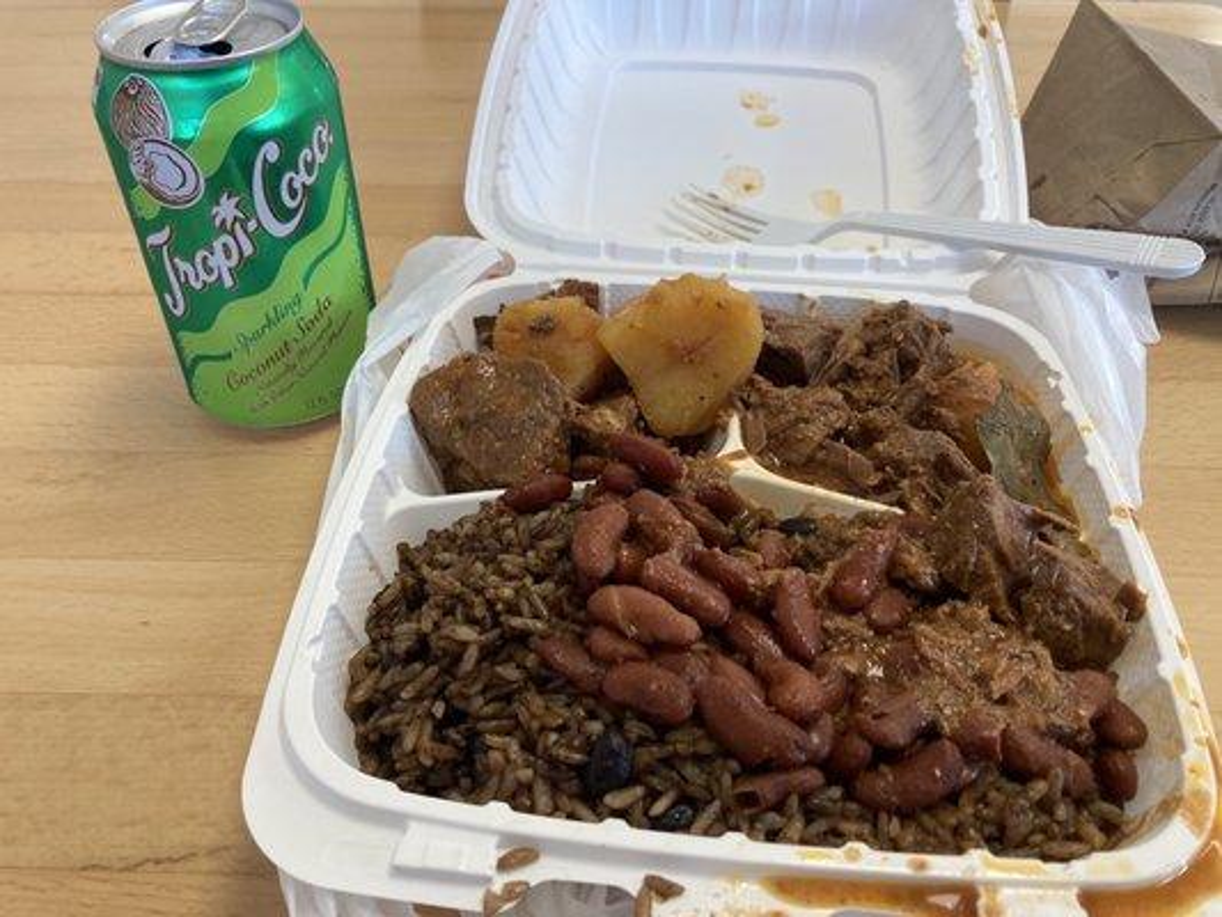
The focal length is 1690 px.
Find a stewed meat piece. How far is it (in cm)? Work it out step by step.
Position in the image: (491, 420)
Edges: (411, 404), (567, 434)
Size in the image = sqrt((567 - 411)**2 + (434 - 404)**2) = 159 px
Real size ~ 4.3 cm
Depth = focal length * real size / size in the image = 1690 * 4.3 / 159 = 45.7 cm
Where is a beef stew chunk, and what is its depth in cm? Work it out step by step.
Position in the image: (1032, 574)
Edges: (945, 507), (1122, 645)
Size in the image = sqrt((1122 - 945)**2 + (645 - 507)**2) = 224 px
Real size ~ 5.4 cm
Depth = focal length * real size / size in the image = 1690 * 5.4 / 224 = 40.7 cm
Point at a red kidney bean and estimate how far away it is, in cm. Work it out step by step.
Position in the image: (750, 727)
Edges: (698, 691), (805, 762)
Size in the image = sqrt((805 - 698)**2 + (762 - 691)**2) = 128 px
Real size ~ 2.8 cm
Depth = focal length * real size / size in the image = 1690 * 2.8 / 128 = 37.0 cm
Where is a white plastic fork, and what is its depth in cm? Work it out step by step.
Position in the image: (936, 228)
Edges: (666, 214), (1202, 255)
Size in the image = sqrt((1202 - 666)**2 + (255 - 214)**2) = 538 px
Real size ~ 16.0 cm
Depth = focal length * real size / size in the image = 1690 * 16.0 / 538 = 50.3 cm
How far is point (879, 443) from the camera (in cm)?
45.6
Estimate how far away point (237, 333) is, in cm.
47.4
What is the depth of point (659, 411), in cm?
46.6
